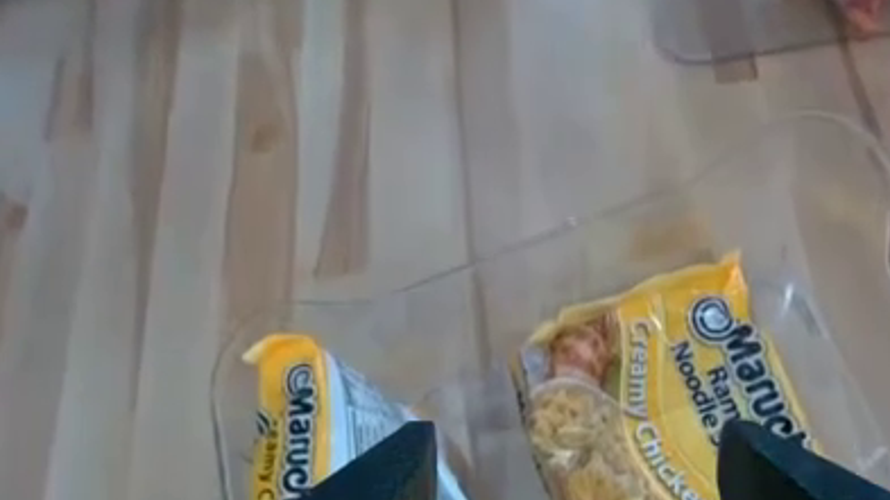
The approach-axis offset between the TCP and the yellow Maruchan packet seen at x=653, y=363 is 20 centimeters.
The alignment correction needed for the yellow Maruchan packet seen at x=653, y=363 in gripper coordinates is 5 centimeters to the right and 7 centimeters down.
